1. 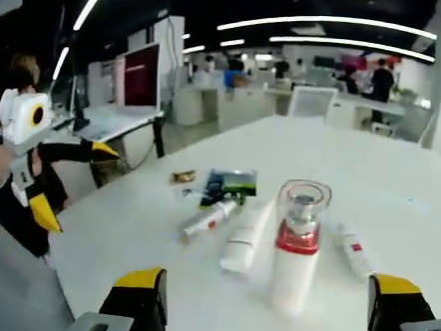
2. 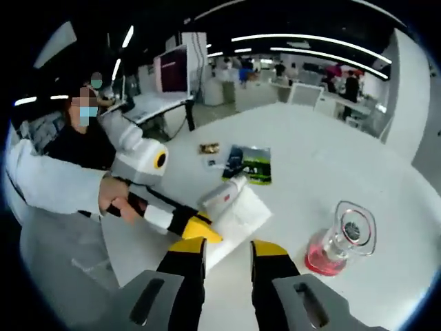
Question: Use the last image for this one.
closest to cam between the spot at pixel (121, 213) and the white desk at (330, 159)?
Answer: It looks like the spot at pixel (121, 213) is nearer.

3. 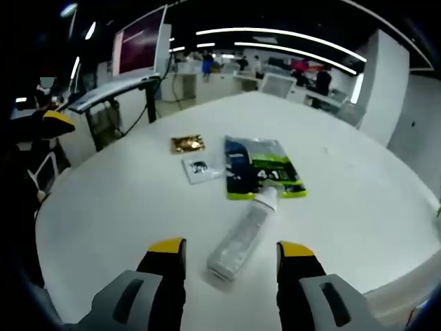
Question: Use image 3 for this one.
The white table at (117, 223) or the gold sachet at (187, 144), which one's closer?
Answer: The nearer one is the white table.

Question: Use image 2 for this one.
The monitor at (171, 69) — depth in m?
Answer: Around 0.50 m.

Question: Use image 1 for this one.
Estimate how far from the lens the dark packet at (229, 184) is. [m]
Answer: Estimated at 0.48 m.

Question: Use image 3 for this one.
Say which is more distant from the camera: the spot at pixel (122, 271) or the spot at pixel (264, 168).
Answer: The spot at pixel (264, 168) sits farther back.

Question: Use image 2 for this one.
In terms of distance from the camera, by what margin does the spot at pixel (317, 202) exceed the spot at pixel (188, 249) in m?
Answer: Approximately 0.19 m.

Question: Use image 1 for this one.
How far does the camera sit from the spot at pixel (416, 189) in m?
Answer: The camera is 0.38 m from the spot at pixel (416, 189).

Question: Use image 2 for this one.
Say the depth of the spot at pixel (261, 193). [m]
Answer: About 0.30 m.

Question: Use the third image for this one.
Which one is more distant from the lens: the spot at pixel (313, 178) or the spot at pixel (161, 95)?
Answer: The farther one is the spot at pixel (161, 95).

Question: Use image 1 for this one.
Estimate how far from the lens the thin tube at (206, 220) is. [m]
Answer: Its depth is about 0.35 m.

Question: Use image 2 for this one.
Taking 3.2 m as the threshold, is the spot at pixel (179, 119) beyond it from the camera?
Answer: No.

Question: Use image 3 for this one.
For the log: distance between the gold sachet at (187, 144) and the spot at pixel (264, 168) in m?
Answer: It's about 0.15 m.

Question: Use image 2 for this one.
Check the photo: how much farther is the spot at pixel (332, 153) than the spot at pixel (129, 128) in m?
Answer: 0.26 m.

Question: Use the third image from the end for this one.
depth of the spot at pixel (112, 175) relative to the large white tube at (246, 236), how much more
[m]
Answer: The gap is 1.79 m.

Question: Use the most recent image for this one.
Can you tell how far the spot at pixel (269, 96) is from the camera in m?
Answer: About 0.78 m.

